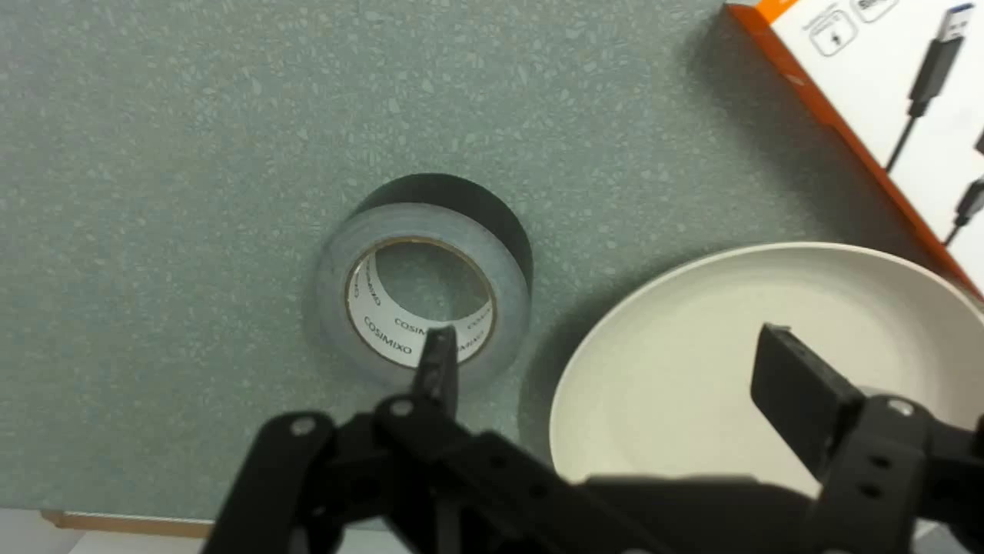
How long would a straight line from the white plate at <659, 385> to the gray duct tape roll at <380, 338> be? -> 17.6 cm.
